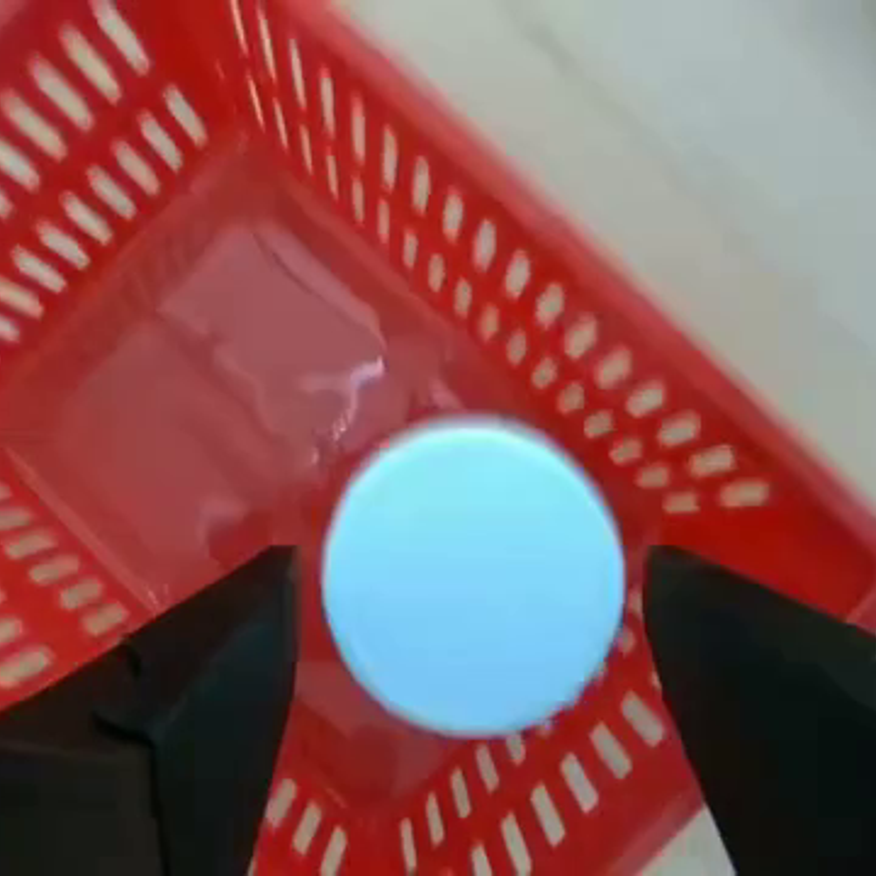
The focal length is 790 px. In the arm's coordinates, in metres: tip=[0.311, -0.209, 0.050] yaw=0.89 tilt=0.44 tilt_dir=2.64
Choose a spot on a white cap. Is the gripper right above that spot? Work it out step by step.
White cap: at (473, 543)
Spot straight below the gripper: (467, 575)
Offset right in the picture ≈ 0.001 m
Offset up in the picture ≈ 0.006 m
Picture right, in the arm's axes = (cos(yaw), sin(yaw)) = (cos(0.89), sin(0.89)) = (0.629, 0.777)
Picture up, in the arm's axes = (-sin(yaw), cos(yaw)) = (-0.777, 0.629)
Move = offset right × picture right + offset up × picture up = 0.001 × (0.629, 0.777) + 0.006 × (-0.777, 0.629) = (-0.004, 0.005) m
Goal = tip + move = (0.311, -0.209) + (-0.004, 0.005) = (0.307, -0.204) m
Length of the move = √((-0.004)² + 0.005²) = 0.006 m
Lined up (within 0.02 m)? 0.006 < 0.02, so yes
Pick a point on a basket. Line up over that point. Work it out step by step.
Basket: at (171, 259)
Spot straight below the gripper: (467, 575)
Offset right in the picture ≈ -0.060 m
Offset up in the picture ≈ 0.060 m
Picture right, in the arm's axes = (cos(yaw), sin(yaw)) = (cos(0.89), sin(0.89)) = (0.629, 0.777)
Picture up, in the arm's axes = (-sin(yaw), cos(yaw)) = (-0.777, 0.629)
Move = offset right × picture right + offset up × picture up = -0.060 × (0.629, 0.777) + 0.060 × (-0.777, 0.629) = (-0.084, -0.009) m
Goal = tip + move = (0.311, -0.209) + (-0.084, -0.009) = (0.227, -0.218) m
Length of the move = √((-0.084)² + (-0.009)²) = 0.084 m
Lined up before the move (within 0.02 m)? 0.084 ≥ 0.02, so no
